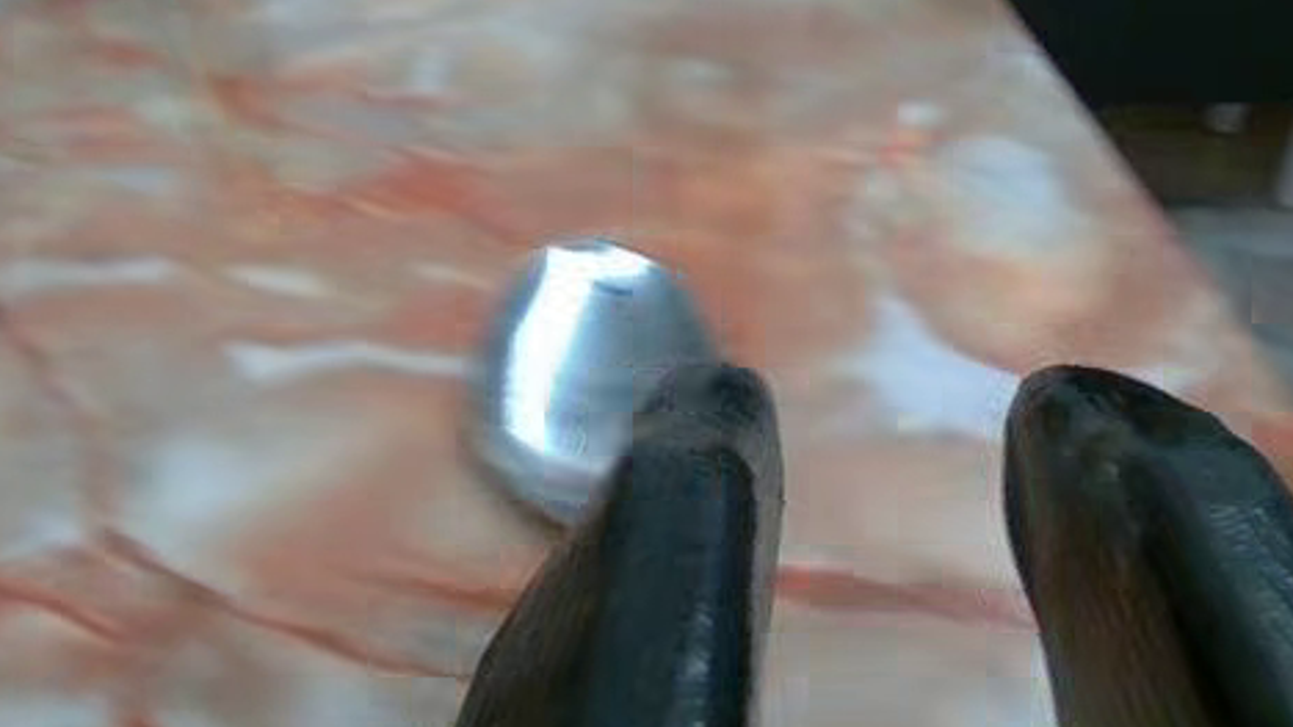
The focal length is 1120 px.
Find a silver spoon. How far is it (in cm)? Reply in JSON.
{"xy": [595, 319], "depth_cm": 18.4}
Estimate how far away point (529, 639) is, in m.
0.07
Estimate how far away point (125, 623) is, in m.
0.16
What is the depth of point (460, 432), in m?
0.19
